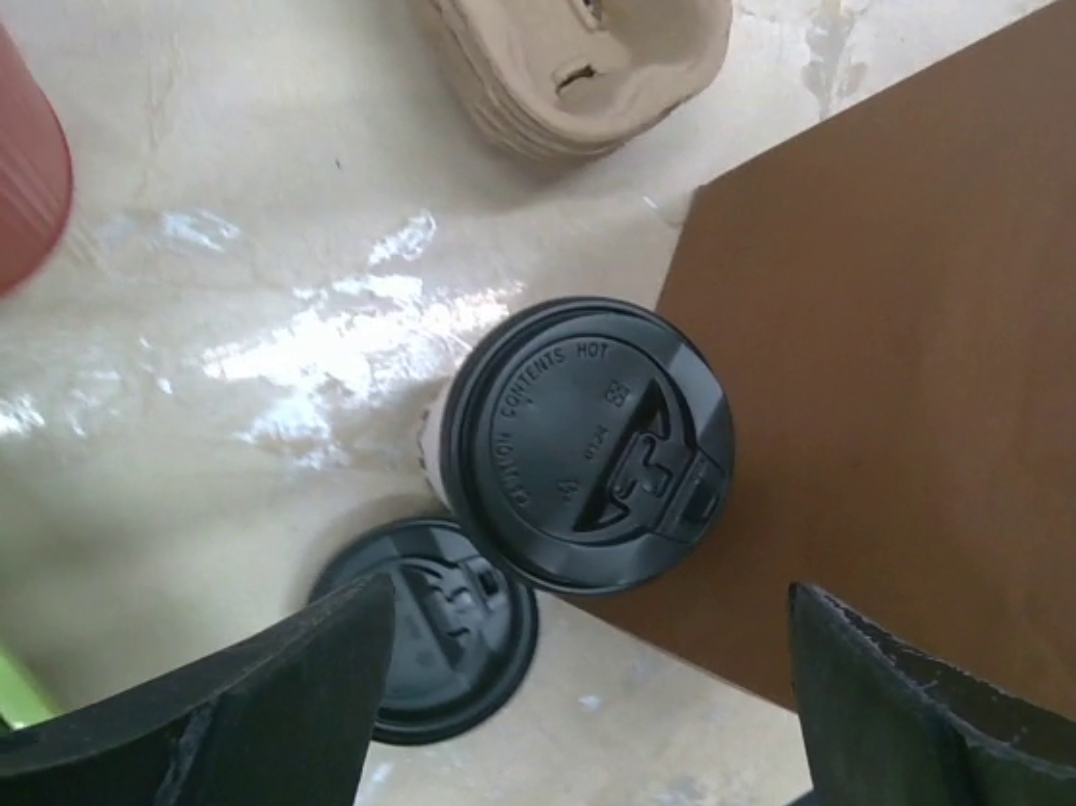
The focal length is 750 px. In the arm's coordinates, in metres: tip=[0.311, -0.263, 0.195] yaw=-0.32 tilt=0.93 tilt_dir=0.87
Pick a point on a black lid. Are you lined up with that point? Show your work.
Black lid: at (465, 621)
Going straight down, the gripper lands at: (487, 556)
Error right in the image ≈ 0.021 m, after correcting for the viewing angle (in raw pixels, the point is left of the landing spot)
Error up in the image ≈ -0.039 m
Image right, in the arm's axes = (cos(yaw), sin(yaw)) = (cos(-0.32), sin(-0.32)) = (0.949, -0.315)
Image up, in the arm's axes = (-sin(yaw), cos(yaw)) = (0.315, 0.949)
Move = error right * image right + error up * image up = 0.021 * (0.949, -0.315) + (-0.039) * (0.315, 0.949) = (0.008, -0.044) m
Target = tip + move = (0.311, -0.263) + (0.008, -0.044) = (0.319, -0.307) m
Length of the move = sqrt(0.008^2 + (-0.044)^2) = 0.045 m
Lined up (within 0.02 m)? 0.045 >= 0.02, so no
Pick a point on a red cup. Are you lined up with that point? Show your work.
Red cup: at (35, 168)
Going straight down, the gripper lands at: (487, 556)
Error right in the image ≈ -0.116 m
Error up in the image ≈ 0.111 m
Image right, in the arm's axes = (cos(yaw), sin(yaw)) = (cos(-0.32), sin(-0.32)) = (0.949, -0.315)
Image up, in the arm's axes = (-sin(yaw), cos(yaw)) = (0.315, 0.949)
Move = error right * image right + error up * image up = -0.116 * (0.949, -0.315) + 0.111 * (0.315, 0.949) = (-0.075, 0.142) m
Target = tip + move = (0.311, -0.263) + (-0.075, 0.142) = (0.236, -0.121) m
Length of the move = sqrt((-0.075)^2 + 0.142^2) = 0.161 m
Lined up (within 0.02 m)? 0.161 >= 0.02, so no
